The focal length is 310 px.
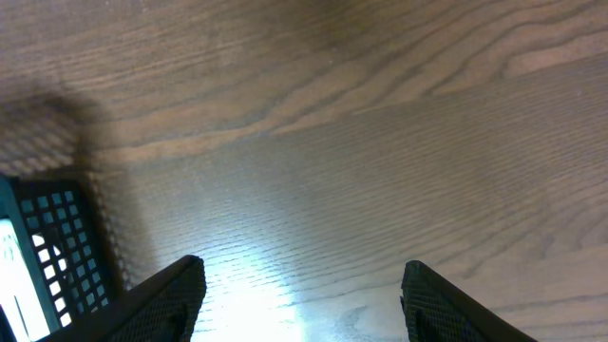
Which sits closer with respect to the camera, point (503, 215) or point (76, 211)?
point (76, 211)

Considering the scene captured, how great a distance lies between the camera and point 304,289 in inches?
11.59

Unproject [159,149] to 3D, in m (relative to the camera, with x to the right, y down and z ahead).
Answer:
(-0.129, -0.018, 0.280)

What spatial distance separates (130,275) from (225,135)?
0.529ft

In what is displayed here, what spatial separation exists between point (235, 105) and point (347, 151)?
11.0cm

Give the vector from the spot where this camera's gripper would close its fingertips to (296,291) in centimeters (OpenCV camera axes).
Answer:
(-0.4, 8.1, 20.0)

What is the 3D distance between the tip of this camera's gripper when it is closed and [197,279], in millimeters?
34

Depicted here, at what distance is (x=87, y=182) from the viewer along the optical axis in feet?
0.920

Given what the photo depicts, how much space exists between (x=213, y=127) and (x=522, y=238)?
0.312 m

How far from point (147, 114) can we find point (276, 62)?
12.6 cm

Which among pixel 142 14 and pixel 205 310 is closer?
pixel 142 14

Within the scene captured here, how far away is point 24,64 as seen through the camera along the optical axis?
0.270 metres

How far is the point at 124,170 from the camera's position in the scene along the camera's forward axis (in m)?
0.280

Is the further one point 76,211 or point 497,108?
point 497,108

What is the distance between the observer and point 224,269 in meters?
0.291

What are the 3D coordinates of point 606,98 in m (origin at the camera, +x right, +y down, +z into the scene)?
(0.284, -0.066, 0.285)

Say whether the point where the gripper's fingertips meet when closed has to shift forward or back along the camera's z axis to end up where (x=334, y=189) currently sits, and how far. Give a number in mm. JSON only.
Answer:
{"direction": "forward", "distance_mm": 192}

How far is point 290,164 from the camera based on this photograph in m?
0.284

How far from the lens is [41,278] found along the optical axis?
0.199 meters

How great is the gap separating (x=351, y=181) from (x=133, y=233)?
208 mm

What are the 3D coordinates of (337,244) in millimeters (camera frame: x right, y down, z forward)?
(34, 71, 291)

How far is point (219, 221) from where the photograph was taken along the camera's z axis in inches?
11.29

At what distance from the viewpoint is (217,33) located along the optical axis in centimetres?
27.2

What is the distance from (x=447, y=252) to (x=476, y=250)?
0.092 ft

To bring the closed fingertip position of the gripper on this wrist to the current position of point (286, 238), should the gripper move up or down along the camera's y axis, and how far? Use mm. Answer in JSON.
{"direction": "down", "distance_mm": 30}
